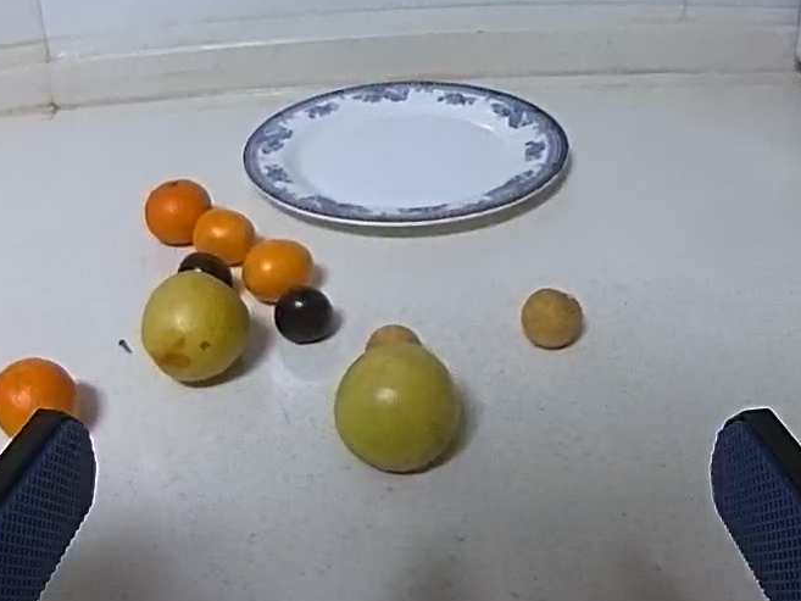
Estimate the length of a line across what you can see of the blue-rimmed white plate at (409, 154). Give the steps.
Physical span ≈ 21.8 cm
Edge pixels: (243, 156), (571, 156)
Span in pixels = 571 - 243 = 328 px
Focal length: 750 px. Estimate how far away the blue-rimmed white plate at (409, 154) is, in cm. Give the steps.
Depth = focal length × physical span / span in pixels = 750 × 21.8 / 328 = 49.8 cm
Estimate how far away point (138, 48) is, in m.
0.62
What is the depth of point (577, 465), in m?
0.28
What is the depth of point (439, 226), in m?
0.44
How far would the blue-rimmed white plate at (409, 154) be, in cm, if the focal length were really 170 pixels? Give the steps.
Depth = focal length × physical span / span in pixels = 170 × 21.8 / 328 = 11.3 cm
